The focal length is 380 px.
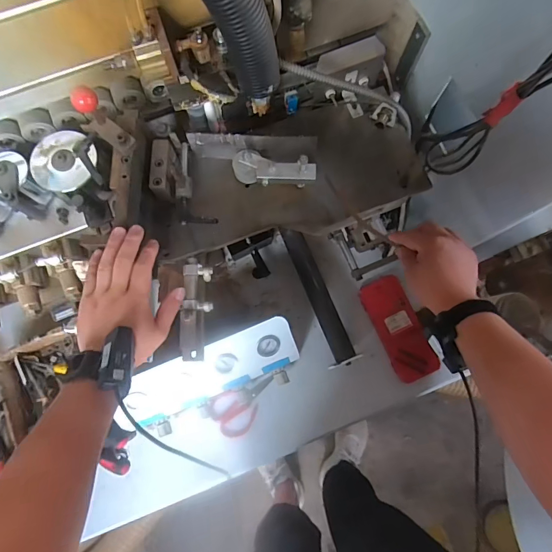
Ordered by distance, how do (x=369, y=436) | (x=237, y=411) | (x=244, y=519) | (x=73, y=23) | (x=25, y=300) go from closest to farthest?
(x=73, y=23)
(x=25, y=300)
(x=237, y=411)
(x=244, y=519)
(x=369, y=436)

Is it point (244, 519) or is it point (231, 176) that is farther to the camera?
point (244, 519)

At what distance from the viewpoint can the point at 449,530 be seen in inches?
51.26

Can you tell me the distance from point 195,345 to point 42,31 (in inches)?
18.65

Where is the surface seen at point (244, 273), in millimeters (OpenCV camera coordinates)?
(-78, -7, 947)

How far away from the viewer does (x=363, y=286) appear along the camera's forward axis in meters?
0.928

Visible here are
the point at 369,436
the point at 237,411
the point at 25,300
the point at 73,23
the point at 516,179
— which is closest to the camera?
the point at 73,23

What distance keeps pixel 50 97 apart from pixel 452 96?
0.611m

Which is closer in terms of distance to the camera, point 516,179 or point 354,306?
point 516,179

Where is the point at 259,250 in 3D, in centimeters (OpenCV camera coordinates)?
(-4.1, -6.4, 94.8)

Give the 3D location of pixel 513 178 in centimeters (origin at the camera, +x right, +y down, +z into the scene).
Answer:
(35.0, -14.4, 56.4)

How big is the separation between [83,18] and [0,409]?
2.630ft

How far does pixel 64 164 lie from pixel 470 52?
23.83 inches

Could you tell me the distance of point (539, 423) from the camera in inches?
14.10

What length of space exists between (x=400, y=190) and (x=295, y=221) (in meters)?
0.186

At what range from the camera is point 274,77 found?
484mm

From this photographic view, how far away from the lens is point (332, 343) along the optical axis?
830 mm

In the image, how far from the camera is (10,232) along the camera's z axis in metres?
0.654

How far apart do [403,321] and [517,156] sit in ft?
1.498

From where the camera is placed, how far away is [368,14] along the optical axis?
0.650 meters

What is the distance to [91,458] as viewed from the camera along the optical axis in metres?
0.394

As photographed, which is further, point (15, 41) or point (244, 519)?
point (244, 519)

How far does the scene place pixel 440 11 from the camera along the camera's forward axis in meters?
0.550
